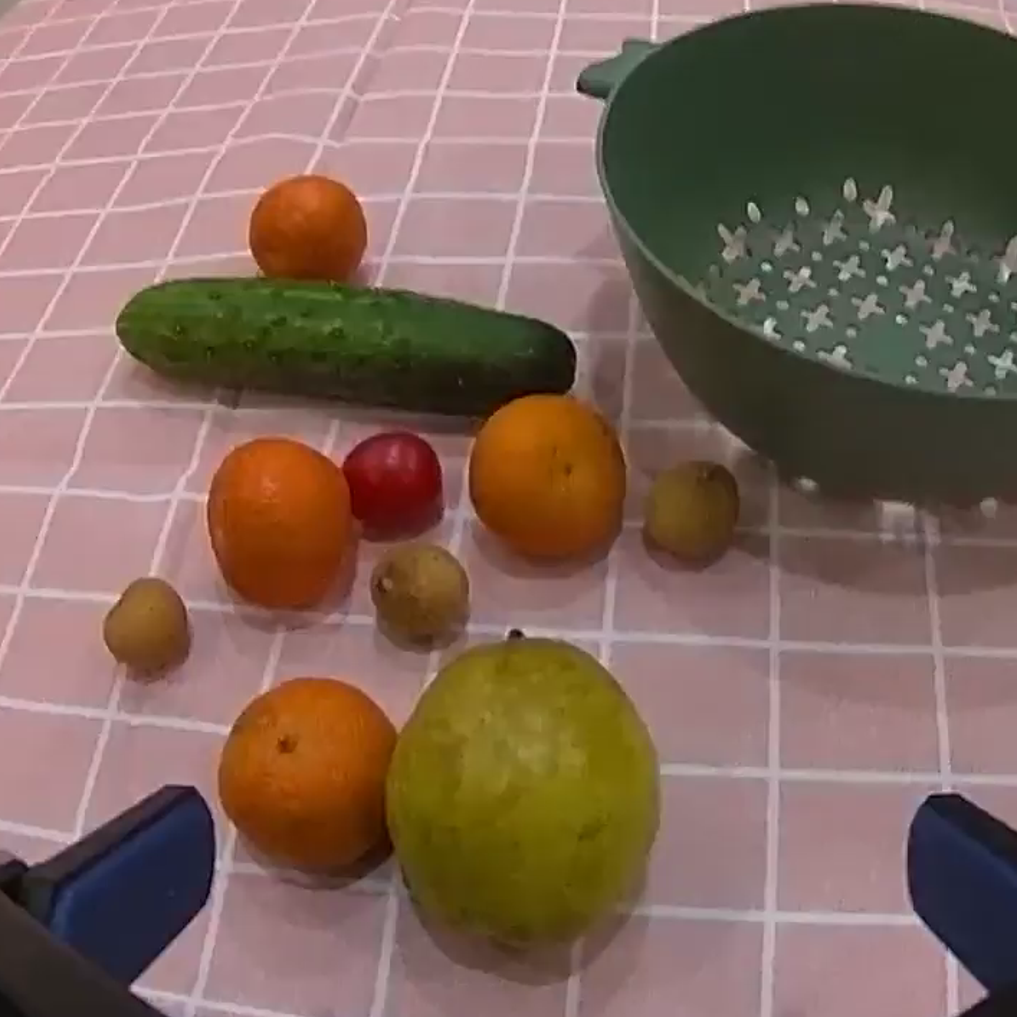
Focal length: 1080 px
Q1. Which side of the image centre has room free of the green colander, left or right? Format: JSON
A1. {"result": "left"}

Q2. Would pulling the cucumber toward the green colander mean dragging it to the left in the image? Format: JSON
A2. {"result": "no"}

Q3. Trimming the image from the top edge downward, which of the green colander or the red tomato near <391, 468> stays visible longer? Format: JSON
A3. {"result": "the red tomato"}

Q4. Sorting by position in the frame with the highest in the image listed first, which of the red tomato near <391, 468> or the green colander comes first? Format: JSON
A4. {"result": "the green colander"}

